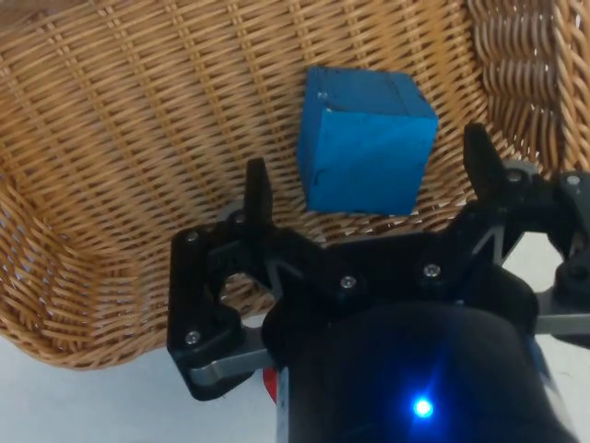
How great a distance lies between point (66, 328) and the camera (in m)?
0.303

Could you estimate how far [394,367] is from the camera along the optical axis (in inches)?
4.24

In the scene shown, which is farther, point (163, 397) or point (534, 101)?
point (163, 397)

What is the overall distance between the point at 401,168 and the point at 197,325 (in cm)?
13.3

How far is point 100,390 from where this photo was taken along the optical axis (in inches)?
15.65

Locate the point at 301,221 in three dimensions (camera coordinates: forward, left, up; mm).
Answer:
(312, -3, 6)

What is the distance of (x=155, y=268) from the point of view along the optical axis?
0.319m

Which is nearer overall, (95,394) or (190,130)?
(190,130)

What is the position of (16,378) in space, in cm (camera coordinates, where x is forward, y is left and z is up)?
(38.5, 19.1, -10.0)

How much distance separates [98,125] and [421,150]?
156mm

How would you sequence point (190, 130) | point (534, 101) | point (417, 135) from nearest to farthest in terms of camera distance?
point (417, 135) < point (534, 101) < point (190, 130)

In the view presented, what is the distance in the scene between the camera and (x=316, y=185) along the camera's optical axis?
0.247 metres

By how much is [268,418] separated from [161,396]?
3.25 inches

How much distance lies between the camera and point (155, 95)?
271 mm

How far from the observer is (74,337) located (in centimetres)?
30.3

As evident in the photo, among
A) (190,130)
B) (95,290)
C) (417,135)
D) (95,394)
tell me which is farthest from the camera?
(95,394)

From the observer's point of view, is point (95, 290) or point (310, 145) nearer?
point (310, 145)

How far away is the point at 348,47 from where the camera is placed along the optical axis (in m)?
0.269

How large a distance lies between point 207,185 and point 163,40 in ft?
0.252

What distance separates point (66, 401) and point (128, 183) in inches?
7.65

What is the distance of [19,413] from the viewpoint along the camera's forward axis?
405 millimetres

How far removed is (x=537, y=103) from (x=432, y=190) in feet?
0.218

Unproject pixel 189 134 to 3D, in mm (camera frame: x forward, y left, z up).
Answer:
(284, 54, 49)
